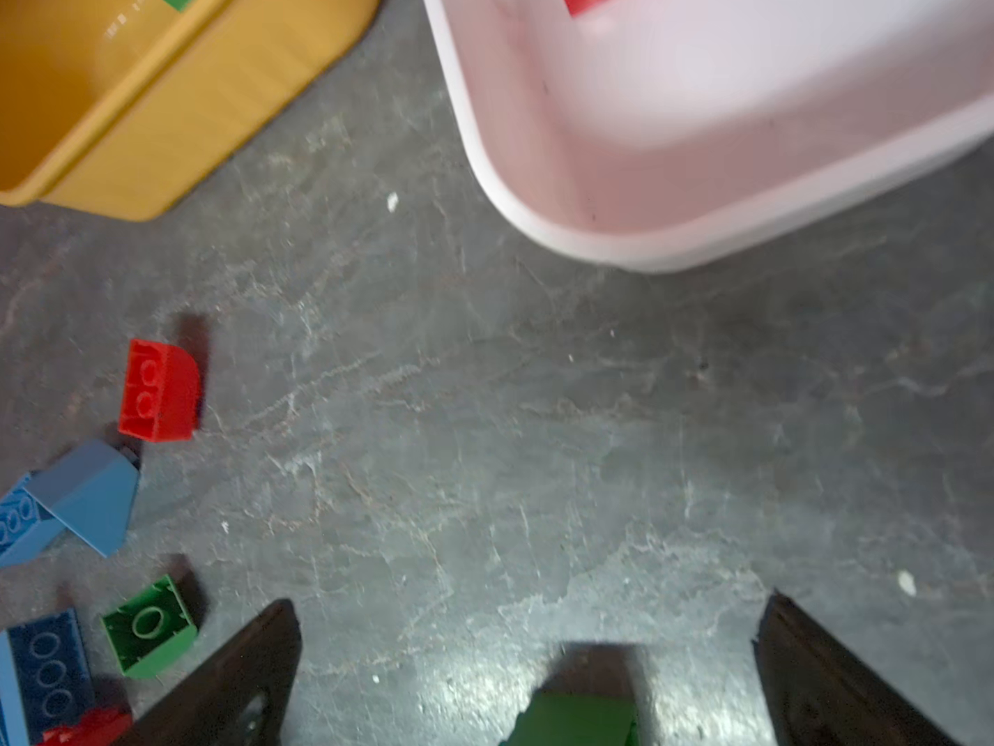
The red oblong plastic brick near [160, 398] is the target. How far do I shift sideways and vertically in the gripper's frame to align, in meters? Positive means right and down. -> -0.184, 0.037
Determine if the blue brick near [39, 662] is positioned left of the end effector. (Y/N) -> Y
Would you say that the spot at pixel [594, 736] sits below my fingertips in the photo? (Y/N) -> Y
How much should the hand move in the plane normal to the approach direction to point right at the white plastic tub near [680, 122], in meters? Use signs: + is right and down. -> 0.059, -0.084
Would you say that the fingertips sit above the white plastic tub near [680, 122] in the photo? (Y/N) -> N
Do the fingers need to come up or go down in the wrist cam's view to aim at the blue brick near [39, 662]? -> down
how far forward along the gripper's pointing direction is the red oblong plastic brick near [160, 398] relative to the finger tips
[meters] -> 0.149
